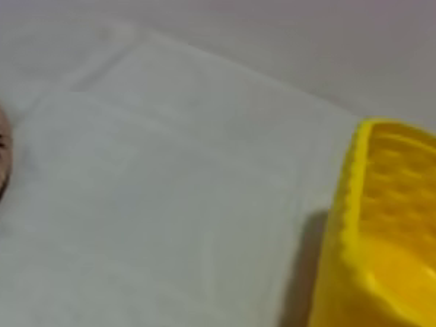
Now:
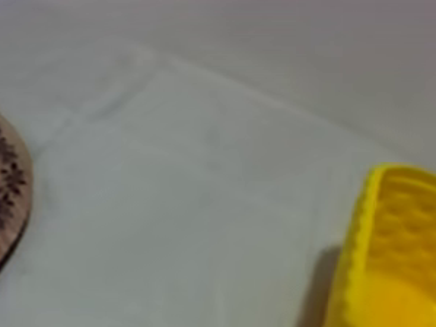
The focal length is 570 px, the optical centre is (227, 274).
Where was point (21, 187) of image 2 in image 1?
[0, 150]
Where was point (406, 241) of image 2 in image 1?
[395, 202]
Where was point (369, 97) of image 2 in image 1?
[351, 69]
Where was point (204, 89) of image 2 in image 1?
[185, 62]
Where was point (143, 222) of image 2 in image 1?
[126, 185]
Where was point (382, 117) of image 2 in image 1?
[365, 89]
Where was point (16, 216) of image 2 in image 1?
out of view
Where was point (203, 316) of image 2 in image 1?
[190, 275]
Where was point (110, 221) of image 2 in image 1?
[91, 183]
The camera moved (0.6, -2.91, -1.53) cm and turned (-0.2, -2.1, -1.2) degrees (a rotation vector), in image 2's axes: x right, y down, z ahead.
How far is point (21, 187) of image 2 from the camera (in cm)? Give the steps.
In image 1: (0, 150)
Lens distortion: too large to triangulate
Estimated depth ≈ 39.9 cm
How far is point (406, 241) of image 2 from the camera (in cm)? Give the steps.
In image 1: (395, 202)
Lens distortion: too large to triangulate
Estimated depth ≈ 44.5 cm
